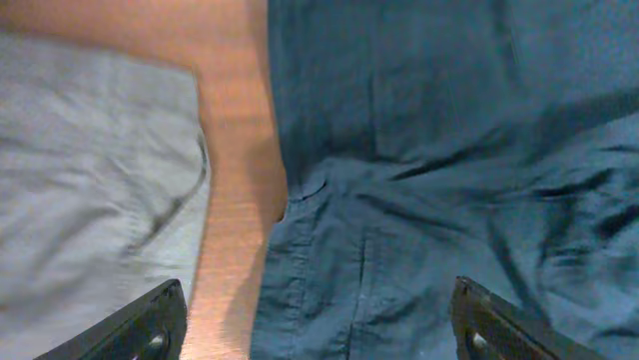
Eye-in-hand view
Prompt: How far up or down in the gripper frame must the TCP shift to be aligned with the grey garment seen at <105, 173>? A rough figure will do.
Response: Down: 5 cm

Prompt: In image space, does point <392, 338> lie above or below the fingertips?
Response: Below

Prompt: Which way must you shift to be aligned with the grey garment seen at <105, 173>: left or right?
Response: Left

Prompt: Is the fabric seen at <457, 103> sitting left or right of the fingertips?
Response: Right

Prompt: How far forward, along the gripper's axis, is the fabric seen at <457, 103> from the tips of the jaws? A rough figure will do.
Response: About 27 cm

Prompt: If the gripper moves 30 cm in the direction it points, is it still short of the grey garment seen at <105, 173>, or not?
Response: No

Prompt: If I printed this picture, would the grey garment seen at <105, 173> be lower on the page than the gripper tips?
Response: No

